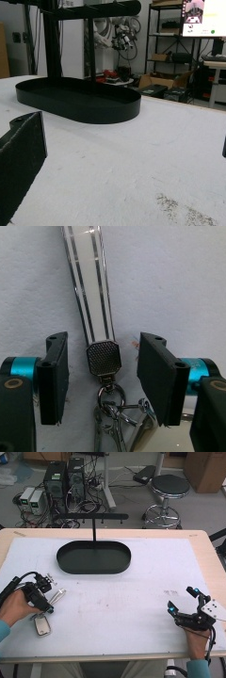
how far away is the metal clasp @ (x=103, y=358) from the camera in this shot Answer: about 0.103 meters
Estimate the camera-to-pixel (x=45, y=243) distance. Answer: about 0.103 meters
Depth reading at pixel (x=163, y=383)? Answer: about 0.076 meters
